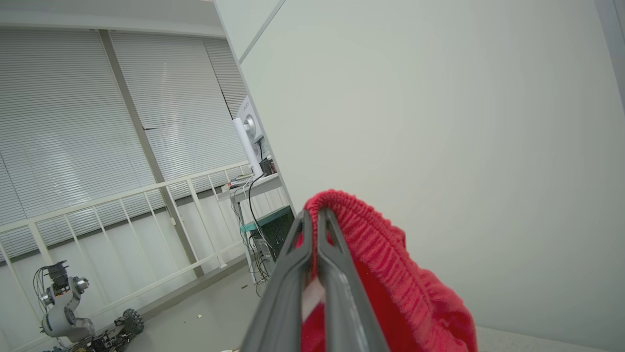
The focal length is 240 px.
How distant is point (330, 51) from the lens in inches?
24.05

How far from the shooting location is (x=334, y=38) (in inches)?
23.27

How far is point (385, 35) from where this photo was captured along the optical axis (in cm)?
50.2

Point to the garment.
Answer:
[371, 230]

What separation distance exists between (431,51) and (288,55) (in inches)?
16.44

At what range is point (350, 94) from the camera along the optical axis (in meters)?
0.606

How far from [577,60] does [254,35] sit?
80.3cm

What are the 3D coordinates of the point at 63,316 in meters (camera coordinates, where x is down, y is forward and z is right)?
(0.532, 0.844, -0.931)

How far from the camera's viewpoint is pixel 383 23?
0.497 m

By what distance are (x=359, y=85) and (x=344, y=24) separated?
0.145 m

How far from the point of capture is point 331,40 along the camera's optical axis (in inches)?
23.46

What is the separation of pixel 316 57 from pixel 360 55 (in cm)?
14.0

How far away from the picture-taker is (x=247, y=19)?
79.2 centimetres

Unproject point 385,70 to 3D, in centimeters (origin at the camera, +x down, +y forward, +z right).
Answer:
(-22.9, 52.5, 16.4)

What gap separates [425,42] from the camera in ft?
1.488
